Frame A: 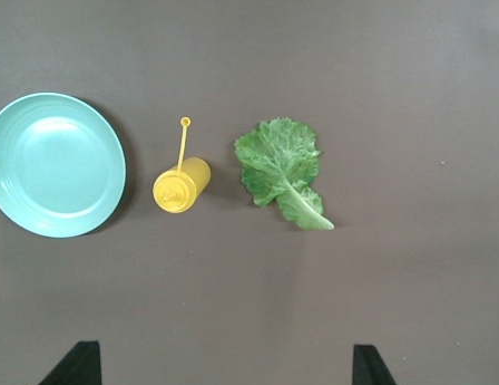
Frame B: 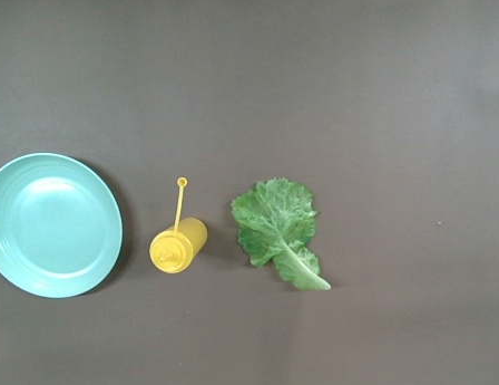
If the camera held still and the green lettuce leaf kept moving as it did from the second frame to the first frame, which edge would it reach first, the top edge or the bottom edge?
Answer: the top edge
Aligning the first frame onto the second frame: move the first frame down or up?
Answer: down
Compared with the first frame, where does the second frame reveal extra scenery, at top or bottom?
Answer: top
